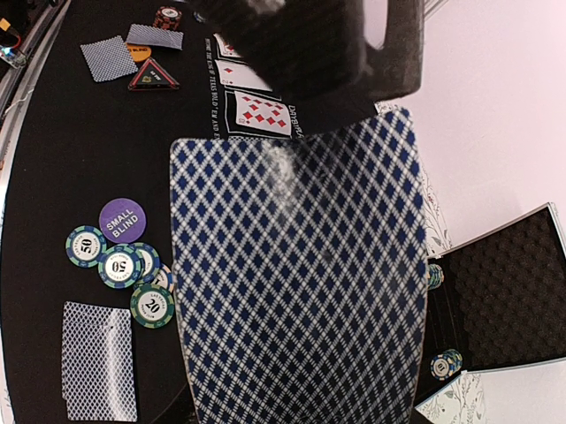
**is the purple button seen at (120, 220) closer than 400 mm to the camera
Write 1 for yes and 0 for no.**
1

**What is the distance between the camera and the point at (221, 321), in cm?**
5.9 cm or so.

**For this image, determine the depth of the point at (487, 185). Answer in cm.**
48.0 cm from the camera.

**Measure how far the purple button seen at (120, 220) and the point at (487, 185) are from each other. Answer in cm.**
My estimate is 58.6 cm.

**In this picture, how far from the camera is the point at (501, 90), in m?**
The point at (501, 90) sits about 0.440 m away.

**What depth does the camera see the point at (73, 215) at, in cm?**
23.3 cm, roughly.

